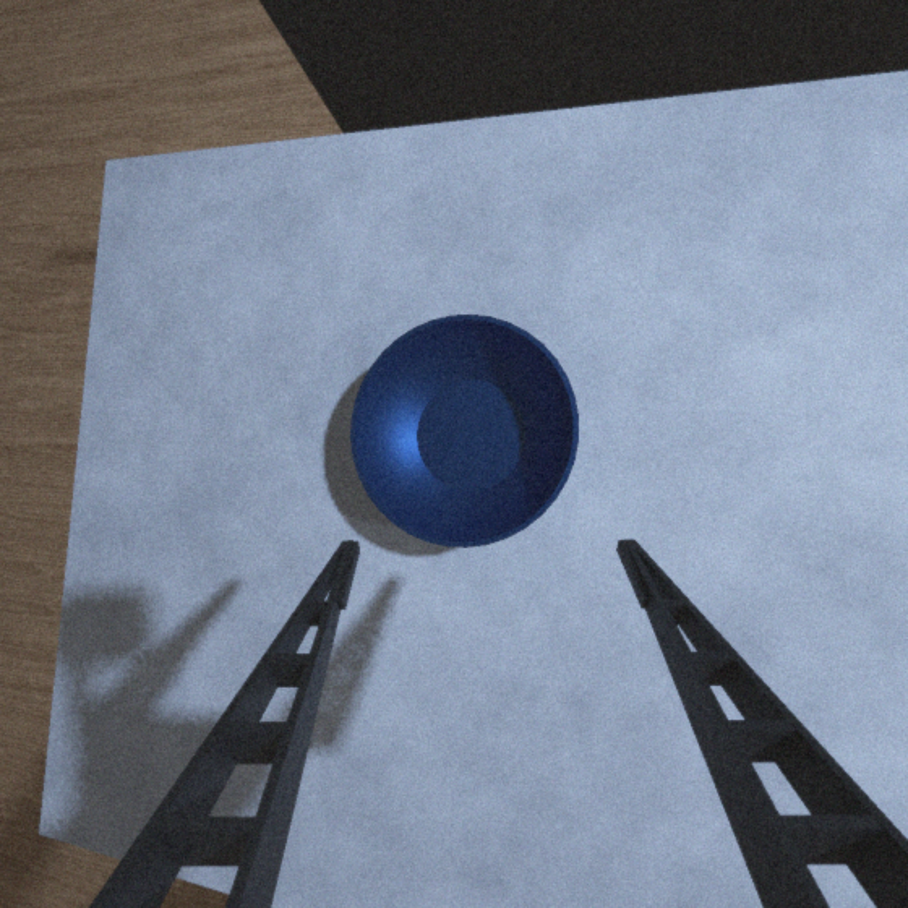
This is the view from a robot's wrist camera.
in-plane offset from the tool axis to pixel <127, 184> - left 10 in; up 4 in
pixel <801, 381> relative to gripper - right 7 in; up 0 in; forward 5 in
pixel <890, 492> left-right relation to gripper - right
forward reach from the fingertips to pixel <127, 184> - 12 in
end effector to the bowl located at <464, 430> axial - 6 in
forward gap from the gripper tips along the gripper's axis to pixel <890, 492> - 3 in
